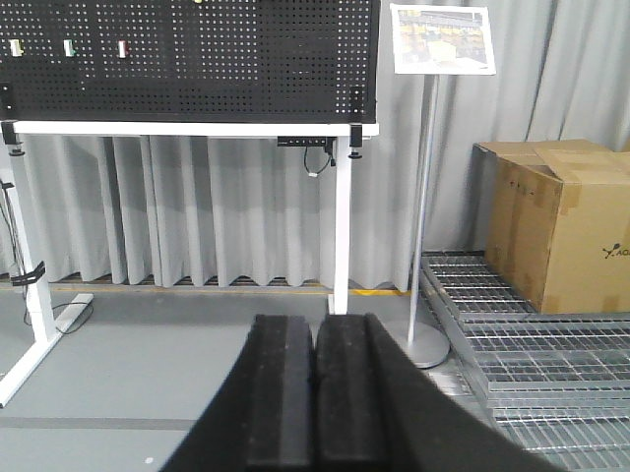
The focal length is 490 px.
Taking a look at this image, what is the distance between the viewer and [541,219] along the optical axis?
1.57m

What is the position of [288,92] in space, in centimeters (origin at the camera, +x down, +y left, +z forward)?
(-33.0, 6.3, 125.2)

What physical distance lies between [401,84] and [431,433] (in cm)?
194.5

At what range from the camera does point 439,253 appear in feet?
7.41

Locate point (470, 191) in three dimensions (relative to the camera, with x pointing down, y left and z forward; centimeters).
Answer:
(-13.5, -70.8, 220.5)

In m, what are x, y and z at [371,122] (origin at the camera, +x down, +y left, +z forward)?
(-0.258, -0.152, 1.273)

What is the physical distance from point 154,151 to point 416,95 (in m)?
1.06

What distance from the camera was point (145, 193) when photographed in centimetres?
205.1

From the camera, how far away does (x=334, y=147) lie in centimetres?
150.6

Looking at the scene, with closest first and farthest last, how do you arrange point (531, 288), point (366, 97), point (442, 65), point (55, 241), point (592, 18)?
point (366, 97) → point (442, 65) → point (531, 288) → point (592, 18) → point (55, 241)

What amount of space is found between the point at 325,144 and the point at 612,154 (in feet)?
3.73

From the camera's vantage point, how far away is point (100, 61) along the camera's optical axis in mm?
1212

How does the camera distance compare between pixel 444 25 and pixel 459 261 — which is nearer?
pixel 444 25

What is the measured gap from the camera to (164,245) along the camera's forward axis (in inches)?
81.60

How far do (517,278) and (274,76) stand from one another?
112.4cm

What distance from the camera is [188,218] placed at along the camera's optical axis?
205.7cm

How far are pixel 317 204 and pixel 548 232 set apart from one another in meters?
0.91

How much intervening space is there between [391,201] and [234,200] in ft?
2.19

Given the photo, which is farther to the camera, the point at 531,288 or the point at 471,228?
the point at 471,228

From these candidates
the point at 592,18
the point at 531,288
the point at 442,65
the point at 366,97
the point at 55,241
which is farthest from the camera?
the point at 55,241

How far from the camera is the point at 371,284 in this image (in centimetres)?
218.0

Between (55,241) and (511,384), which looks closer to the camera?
(511,384)

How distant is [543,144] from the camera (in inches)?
80.39
